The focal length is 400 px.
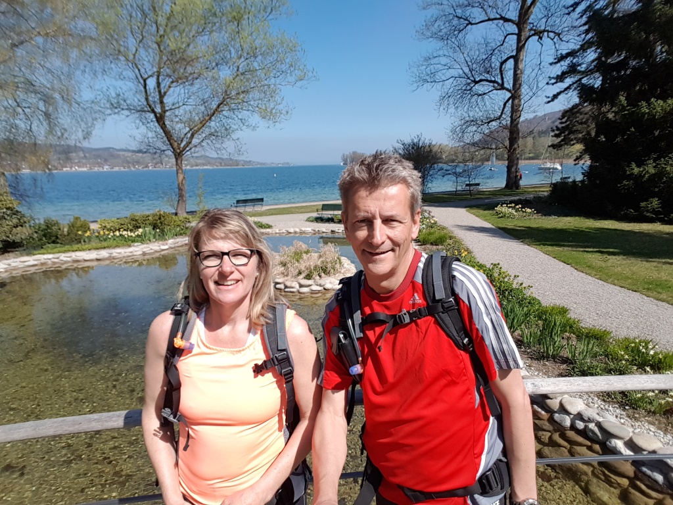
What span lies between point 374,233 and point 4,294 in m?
13.1

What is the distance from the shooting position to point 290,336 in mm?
1854

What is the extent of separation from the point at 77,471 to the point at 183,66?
73.4 feet

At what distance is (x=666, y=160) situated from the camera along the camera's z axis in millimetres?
15734

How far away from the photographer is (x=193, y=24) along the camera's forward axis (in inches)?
826

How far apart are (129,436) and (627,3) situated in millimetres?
24587

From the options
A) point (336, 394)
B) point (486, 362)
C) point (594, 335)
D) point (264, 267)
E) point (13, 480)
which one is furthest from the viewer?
point (594, 335)

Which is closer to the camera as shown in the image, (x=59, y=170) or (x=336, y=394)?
(x=336, y=394)

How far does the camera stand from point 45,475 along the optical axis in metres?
4.14

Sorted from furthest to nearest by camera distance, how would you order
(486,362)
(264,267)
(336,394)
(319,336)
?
(319,336)
(264,267)
(336,394)
(486,362)

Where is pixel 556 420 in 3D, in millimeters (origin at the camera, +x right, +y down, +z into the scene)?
(2464, 1877, 4457)

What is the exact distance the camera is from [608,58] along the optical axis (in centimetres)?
1802

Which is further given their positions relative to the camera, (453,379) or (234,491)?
(234,491)

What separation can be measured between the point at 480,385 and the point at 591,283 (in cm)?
910

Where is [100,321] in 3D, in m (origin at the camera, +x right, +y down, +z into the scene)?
(-5.09, 1.50, 8.62)

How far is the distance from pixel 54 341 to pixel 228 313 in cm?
763

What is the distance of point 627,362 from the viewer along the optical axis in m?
4.64

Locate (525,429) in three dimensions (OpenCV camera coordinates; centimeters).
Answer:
(72, 67, 151)

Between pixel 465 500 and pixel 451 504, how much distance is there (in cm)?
6

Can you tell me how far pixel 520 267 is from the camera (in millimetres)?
10570

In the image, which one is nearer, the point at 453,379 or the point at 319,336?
the point at 453,379

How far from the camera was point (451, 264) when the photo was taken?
60.9 inches

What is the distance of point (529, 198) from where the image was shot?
23.3 metres
